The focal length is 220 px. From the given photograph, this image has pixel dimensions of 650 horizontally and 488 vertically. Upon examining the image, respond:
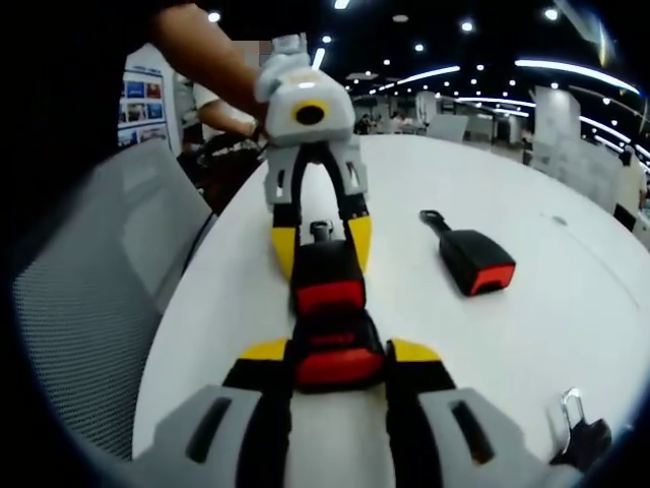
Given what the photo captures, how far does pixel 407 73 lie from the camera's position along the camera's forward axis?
4174mm

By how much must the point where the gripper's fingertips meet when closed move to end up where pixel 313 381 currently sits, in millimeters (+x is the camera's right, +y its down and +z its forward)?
(-14, 7, -30)

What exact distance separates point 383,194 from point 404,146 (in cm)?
68.0

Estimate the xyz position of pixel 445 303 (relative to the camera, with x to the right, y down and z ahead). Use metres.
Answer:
(0.086, 0.042, 0.145)

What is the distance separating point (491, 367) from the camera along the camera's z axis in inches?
3.65

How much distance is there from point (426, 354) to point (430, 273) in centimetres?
10.3

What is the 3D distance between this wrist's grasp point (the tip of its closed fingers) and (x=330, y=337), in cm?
2.5

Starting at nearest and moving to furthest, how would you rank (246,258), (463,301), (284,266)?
(463,301), (284,266), (246,258)

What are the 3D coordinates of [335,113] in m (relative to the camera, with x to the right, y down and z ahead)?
(0.002, -0.103, 0.140)

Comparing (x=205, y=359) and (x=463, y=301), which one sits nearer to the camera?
(x=205, y=359)

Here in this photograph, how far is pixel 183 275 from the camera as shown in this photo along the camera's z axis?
0.712 ft

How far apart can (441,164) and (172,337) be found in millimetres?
701

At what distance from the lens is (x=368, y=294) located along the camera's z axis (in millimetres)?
165

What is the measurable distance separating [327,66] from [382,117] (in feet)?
6.908

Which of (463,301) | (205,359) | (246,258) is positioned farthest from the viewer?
(246,258)

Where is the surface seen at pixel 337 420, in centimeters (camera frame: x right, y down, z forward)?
(0.2, 9.1, 8.7)

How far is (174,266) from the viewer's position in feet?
0.773

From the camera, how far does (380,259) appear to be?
200 millimetres

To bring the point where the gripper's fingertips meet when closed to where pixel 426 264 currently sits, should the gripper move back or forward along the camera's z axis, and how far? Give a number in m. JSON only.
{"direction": "forward", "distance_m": 0.061}

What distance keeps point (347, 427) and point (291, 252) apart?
0.138 meters

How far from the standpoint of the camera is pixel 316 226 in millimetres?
257

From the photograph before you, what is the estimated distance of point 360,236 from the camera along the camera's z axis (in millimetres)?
181

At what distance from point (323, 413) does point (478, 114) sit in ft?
21.469

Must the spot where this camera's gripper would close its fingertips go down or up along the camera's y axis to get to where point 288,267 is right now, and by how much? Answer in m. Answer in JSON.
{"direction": "up", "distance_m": 0.045}

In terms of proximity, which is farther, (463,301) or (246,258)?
(246,258)

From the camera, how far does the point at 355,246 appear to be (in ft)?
0.591

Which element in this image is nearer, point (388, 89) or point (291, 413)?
point (291, 413)
